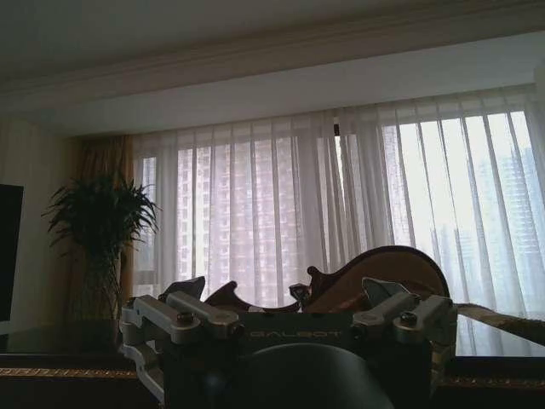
<question>Pick the nearer of pixel (455, 181) and pixel (338, 14).</question>
<answer>pixel (338, 14)</answer>
<question>Taking 100 centimetres as the threshold, is pixel (468, 98) beyond it from the camera? True or false?</question>
<answer>true</answer>
<question>From the camera, how far is pixel (394, 137) (centimetres)? No need to be exact. Just the number.</question>
<answer>280</answer>
<question>How far does pixel (467, 152) lie from the point of view of this shot (centimetres)? No need to be exact. Just the number.</question>
<answer>265</answer>
<question>Pixel (130, 194) or pixel (255, 296): which one is nearer the camera?</question>
<answer>pixel (130, 194)</answer>
<question>Roughly how far is pixel (338, 14) from pixel (455, 181) in the actual scene (centimetres)? No need to be exact. Just the number.</question>
<answer>156</answer>
